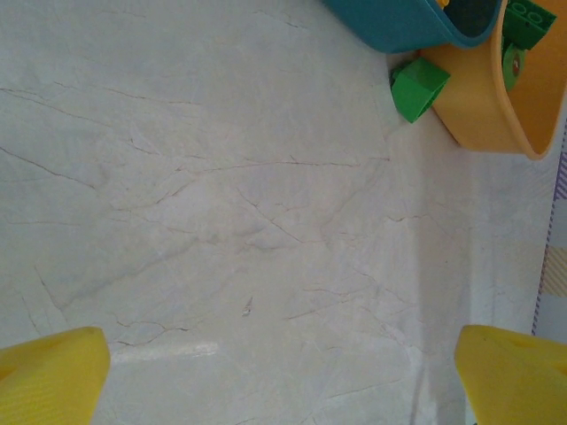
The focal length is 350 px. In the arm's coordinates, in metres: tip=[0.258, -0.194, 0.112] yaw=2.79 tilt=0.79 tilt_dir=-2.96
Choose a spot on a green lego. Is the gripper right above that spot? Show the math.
Green lego: pixel (420, 80)
Going straight down, the gripper lands at: (149, 276)
Gap right in the image: about 0.195 m
Gap up in the image: about 0.118 m
Image right, in the arm's axes = (cos(yaw), sin(yaw)) = (cos(2.79), sin(2.79)) = (-0.939, 0.344)
Image up, in the arm's axes = (-sin(yaw), cos(yaw)) = (-0.344, -0.939)
Move = gap right * image right + gap up * image up = 0.195 * (-0.939, 0.344) + 0.118 * (-0.344, -0.939) = (-0.224, -0.044) m
Target = tip + move = (0.258, -0.194) + (-0.224, -0.044) = (0.034, -0.238) m
Length of the move = sqrt((-0.224)^2 + (-0.044)^2) = 0.228 m
Lined up (within 0.02 m)? 0.228 >= 0.02, so no
